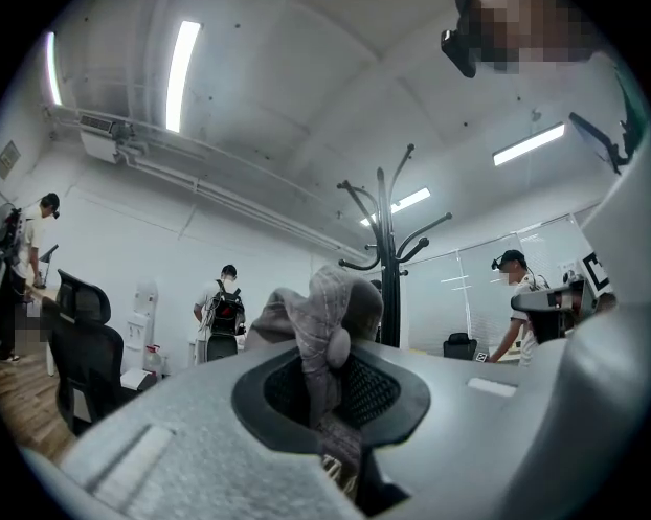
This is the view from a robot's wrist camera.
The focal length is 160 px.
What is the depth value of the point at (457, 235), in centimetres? 243.8cm
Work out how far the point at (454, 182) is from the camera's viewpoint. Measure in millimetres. 2460mm
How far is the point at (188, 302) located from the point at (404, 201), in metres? 3.539m
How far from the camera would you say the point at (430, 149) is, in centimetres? 204.8cm
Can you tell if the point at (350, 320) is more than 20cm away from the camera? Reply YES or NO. NO
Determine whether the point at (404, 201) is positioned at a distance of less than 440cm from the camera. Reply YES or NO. YES
